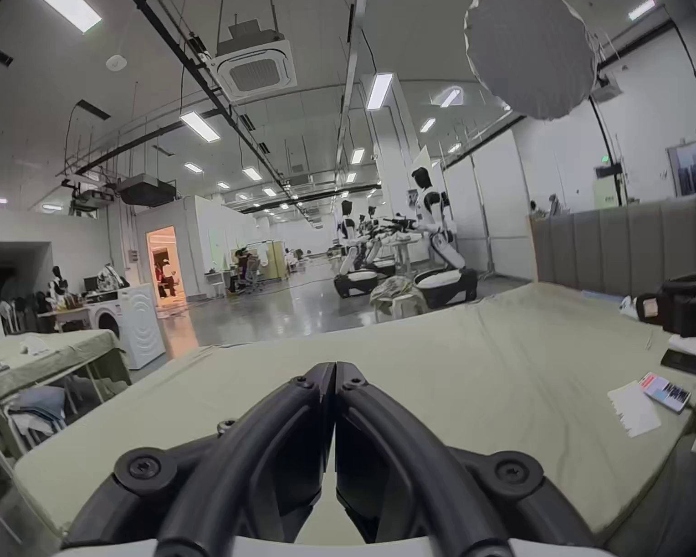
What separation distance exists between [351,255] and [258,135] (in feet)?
20.808

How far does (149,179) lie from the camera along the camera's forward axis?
4.961 meters

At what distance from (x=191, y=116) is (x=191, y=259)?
455.7 centimetres

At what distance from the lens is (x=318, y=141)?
333.22 inches

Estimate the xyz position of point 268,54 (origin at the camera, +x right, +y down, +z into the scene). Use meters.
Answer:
(-0.918, -2.649, 2.200)

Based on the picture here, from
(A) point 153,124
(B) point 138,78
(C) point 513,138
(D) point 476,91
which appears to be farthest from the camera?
(D) point 476,91

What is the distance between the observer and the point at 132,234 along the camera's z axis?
19.705ft

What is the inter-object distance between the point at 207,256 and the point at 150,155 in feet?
13.107

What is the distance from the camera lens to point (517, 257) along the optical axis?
282.4cm

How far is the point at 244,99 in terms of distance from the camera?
5.459 m

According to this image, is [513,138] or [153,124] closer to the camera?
[513,138]

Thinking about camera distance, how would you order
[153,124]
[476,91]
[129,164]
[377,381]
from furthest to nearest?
[476,91]
[129,164]
[153,124]
[377,381]

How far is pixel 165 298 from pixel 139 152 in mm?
4724

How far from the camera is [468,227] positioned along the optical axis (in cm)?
390.3

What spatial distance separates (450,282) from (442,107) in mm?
7772

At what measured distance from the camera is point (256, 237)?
26.711ft

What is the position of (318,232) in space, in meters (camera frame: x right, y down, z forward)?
(-0.987, -1.516, 8.443)

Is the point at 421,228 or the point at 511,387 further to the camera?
the point at 421,228

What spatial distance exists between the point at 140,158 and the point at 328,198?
6446mm

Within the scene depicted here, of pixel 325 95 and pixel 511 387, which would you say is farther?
pixel 325 95

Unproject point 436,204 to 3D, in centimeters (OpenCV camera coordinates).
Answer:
(94.8, -77.3, 258.3)

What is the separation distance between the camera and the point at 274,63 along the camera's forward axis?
93.78 inches

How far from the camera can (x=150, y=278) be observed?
6.472 meters
